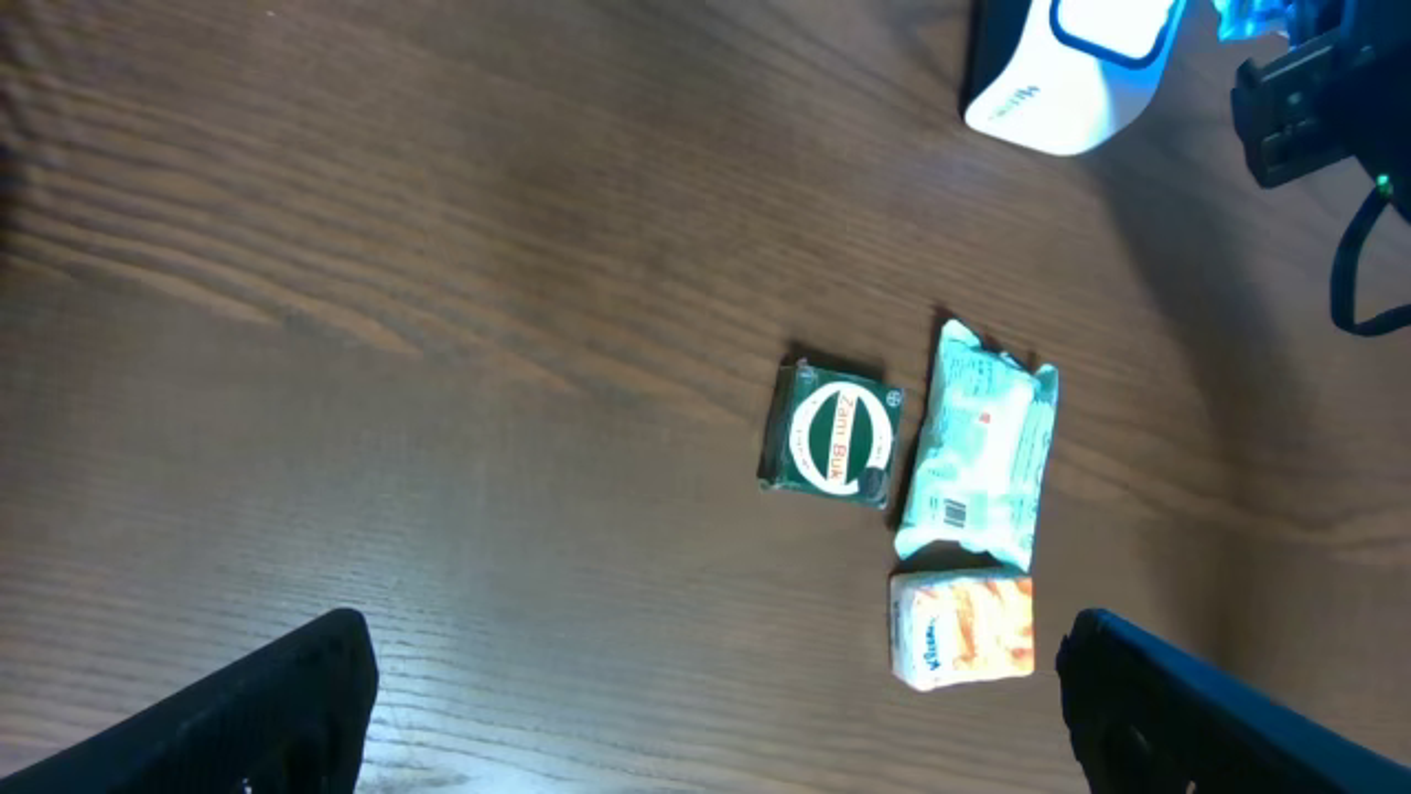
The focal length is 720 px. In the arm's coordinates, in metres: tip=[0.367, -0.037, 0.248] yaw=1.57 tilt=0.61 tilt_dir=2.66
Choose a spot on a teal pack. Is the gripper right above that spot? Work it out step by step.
Teal pack: pixel (993, 404)
Where the gripper would land: (540, 510)
Error right in the picture ~ 0.227 m
Error up in the picture ~ 0.055 m
Picture right, in the arm's axes = (cos(yaw), sin(yaw)) = (cos(1.57), sin(1.57)) = (0.001, 1.000)
Picture up, in the arm's axes = (-sin(yaw), cos(yaw)) = (-1.000, 0.001)
Move = error right * picture right + error up * picture up = 0.227 * (0.001, 1.000) + 0.055 * (-1.000, 0.001) = (-0.055, 0.227) m
Target = tip + move = (0.367, -0.037) + (-0.055, 0.227) = (0.312, 0.190) m
Distance to move = sqrt((-0.055)**2 + 0.227**2) = 0.234 m
Lined up (within 0.02 m)? 0.234 >= 0.02, so no
